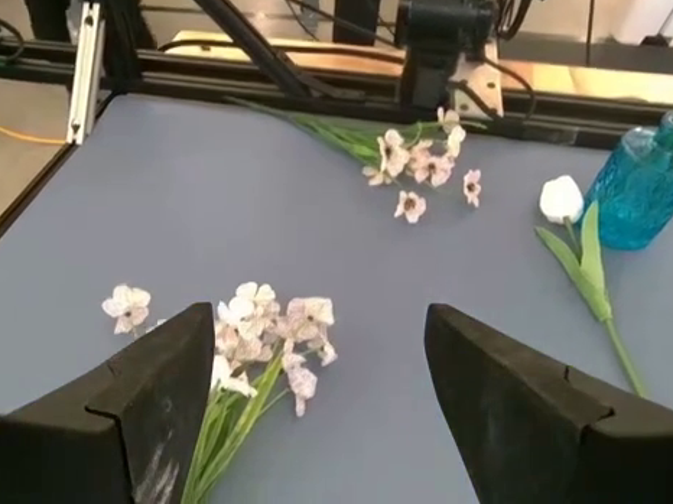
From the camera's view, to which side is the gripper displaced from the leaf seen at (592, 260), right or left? left
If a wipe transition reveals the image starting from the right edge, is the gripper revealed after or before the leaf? after
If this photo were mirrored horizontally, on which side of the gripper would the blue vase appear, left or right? left
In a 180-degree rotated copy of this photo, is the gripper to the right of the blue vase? yes
